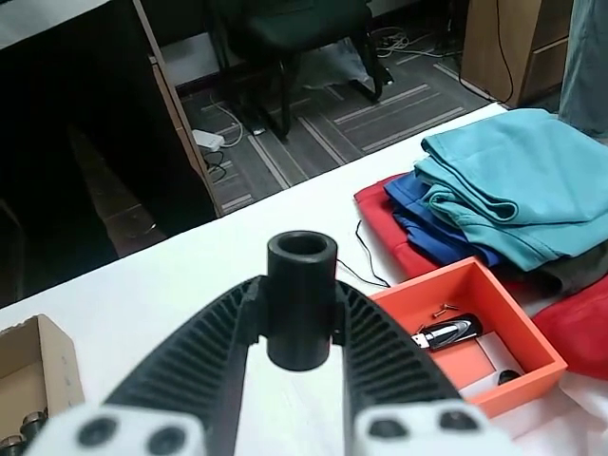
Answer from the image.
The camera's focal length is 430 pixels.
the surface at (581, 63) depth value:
1.571 meters
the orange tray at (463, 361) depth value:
0.340 meters
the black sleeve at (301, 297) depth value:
0.123 meters
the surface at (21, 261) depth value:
1.677 meters
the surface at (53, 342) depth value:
0.366 meters
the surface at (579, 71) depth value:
1.590 meters
